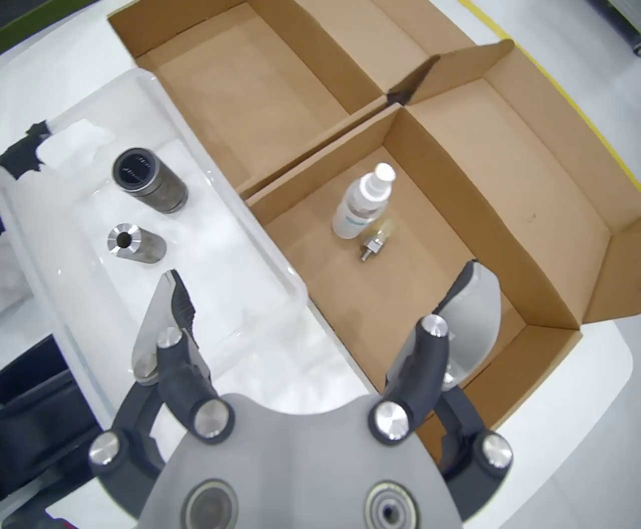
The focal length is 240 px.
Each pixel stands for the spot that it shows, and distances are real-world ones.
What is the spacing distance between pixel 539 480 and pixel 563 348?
205 millimetres

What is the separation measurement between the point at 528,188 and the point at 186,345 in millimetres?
383

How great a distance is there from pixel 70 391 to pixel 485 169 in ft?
3.042

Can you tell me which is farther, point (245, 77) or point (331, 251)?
point (245, 77)

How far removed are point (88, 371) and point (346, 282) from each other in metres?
0.266

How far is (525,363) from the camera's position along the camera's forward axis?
247 millimetres

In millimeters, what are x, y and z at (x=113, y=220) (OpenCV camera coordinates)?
(-256, -43, 305)

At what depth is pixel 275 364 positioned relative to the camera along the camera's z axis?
0.925 feet

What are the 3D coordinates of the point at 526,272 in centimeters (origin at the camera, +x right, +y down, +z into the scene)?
(24.6, 2.1, 25.5)

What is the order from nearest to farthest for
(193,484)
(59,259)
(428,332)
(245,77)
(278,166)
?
(193,484) < (428,332) < (278,166) < (59,259) < (245,77)

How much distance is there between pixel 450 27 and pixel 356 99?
0.234 meters

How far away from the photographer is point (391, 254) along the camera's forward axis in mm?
303

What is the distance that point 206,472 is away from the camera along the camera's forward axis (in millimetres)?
48

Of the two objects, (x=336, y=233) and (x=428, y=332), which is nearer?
(x=428, y=332)

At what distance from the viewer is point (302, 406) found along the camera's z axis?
274 mm

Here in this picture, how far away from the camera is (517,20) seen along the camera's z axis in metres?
0.538

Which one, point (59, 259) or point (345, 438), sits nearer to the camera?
point (345, 438)

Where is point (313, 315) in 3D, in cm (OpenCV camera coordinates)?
(0.4, 7.5, 29.0)

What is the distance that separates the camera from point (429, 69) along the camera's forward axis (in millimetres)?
238

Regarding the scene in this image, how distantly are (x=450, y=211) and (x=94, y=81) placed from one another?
54.7 centimetres

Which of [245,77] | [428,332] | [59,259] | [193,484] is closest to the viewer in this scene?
[193,484]

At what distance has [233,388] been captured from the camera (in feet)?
0.911

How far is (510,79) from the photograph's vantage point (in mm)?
322
